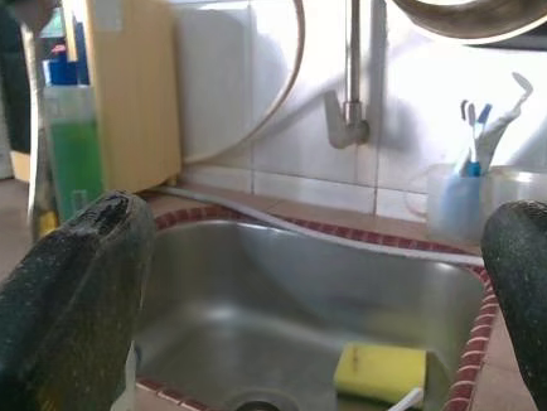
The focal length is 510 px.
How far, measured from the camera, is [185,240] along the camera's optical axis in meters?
0.661

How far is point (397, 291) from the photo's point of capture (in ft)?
1.872

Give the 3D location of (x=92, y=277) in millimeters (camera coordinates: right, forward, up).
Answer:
(-25, 70, -10)

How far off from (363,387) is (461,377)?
0.220 meters

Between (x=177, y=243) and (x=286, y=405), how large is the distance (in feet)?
0.785

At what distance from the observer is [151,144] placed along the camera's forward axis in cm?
70.6

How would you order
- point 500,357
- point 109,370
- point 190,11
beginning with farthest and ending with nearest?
1. point 190,11
2. point 500,357
3. point 109,370

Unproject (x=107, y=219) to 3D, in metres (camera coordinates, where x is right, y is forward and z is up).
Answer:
(-0.027, 0.084, -0.002)

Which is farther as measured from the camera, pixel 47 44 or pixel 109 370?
pixel 47 44

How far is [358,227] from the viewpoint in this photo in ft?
2.012

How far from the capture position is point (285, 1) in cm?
64.9

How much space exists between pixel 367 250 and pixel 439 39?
0.803ft

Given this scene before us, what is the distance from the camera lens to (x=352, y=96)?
1.972 ft

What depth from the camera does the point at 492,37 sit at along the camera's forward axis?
49.5cm

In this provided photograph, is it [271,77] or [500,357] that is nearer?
[500,357]

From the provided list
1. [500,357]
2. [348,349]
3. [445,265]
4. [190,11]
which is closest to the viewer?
[500,357]

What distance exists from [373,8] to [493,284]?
55.8 cm

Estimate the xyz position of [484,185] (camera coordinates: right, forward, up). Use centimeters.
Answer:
(21.5, 51.4, 2.0)

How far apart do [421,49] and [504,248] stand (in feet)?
1.758

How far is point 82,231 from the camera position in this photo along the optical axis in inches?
3.02

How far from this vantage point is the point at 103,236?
7.8 cm

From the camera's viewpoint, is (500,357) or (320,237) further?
(320,237)

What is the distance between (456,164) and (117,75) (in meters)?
0.419
